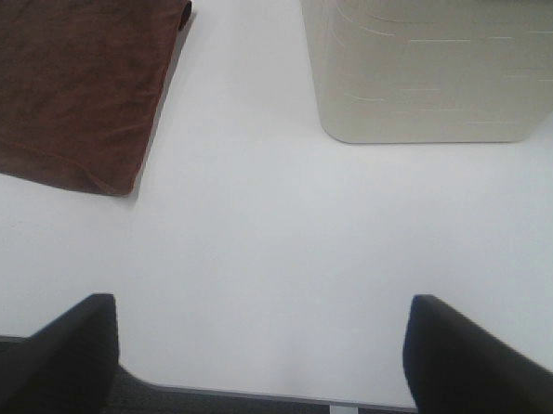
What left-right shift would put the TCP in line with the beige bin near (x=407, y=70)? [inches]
Right: 4.7 inches
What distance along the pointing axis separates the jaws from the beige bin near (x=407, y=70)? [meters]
0.273 meters
